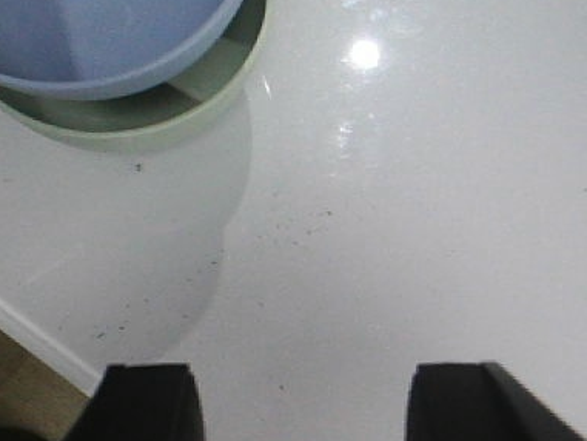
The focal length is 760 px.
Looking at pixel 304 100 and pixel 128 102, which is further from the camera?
pixel 304 100

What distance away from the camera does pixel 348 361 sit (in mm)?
330

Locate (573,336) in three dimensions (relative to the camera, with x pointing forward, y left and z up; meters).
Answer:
(0.338, -0.124, -0.051)

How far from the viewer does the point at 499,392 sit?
102mm

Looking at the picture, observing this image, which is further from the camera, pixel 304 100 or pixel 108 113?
pixel 304 100

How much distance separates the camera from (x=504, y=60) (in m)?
0.385

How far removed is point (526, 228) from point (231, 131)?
146 millimetres

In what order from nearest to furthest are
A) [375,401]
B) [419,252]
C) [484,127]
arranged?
[375,401] → [419,252] → [484,127]

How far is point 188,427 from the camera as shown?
10.4 cm

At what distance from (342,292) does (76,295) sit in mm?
118

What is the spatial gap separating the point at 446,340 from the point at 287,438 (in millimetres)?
81

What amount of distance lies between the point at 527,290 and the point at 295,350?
10.9 centimetres

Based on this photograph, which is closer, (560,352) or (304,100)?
(560,352)

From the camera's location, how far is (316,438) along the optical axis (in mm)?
319

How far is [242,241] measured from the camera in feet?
1.137

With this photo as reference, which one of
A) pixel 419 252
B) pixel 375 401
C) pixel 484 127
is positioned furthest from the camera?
pixel 484 127

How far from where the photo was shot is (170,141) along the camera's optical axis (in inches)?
12.56

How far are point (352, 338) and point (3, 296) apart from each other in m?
0.154

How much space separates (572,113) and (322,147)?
0.410ft

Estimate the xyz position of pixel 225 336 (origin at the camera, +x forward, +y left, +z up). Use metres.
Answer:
(0.331, 0.030, -0.051)

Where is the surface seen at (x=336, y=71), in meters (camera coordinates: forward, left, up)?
(0.379, -0.022, 0.074)

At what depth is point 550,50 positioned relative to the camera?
38.9 cm

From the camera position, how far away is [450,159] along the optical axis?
36.5 centimetres
